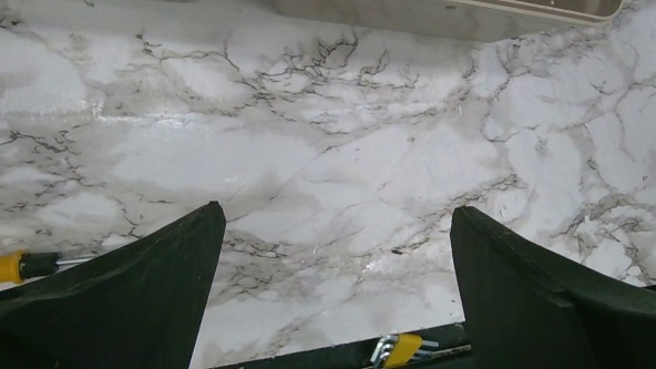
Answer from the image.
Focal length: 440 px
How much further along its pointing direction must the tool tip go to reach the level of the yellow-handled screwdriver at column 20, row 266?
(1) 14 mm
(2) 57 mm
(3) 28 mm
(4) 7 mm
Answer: 3
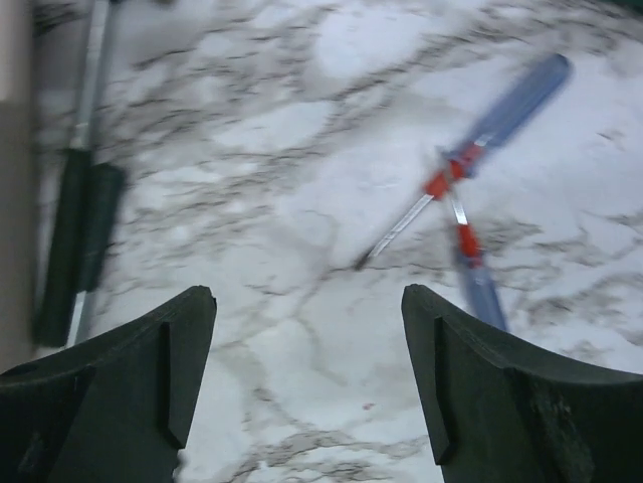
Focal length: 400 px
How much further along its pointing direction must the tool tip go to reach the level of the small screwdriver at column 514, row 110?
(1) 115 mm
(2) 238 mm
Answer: 1
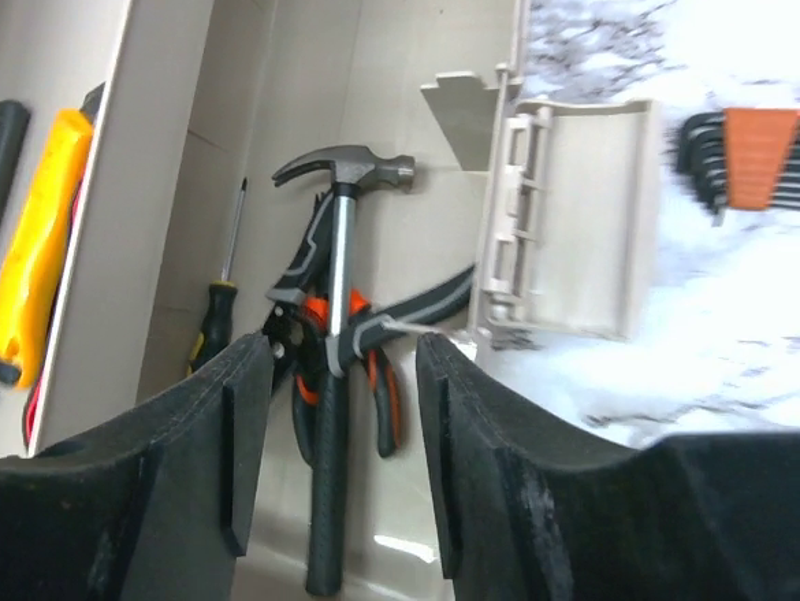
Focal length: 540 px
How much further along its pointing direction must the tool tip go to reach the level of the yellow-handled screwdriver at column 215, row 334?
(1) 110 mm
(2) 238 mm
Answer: 1
